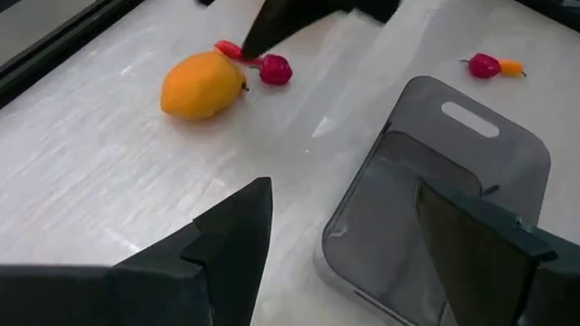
The picture puts the yellow fruit seen at (203,85) at a depth of 31 cm.
With the gripper as reference, the yellow fruit seen at (203,85) sits to the left.
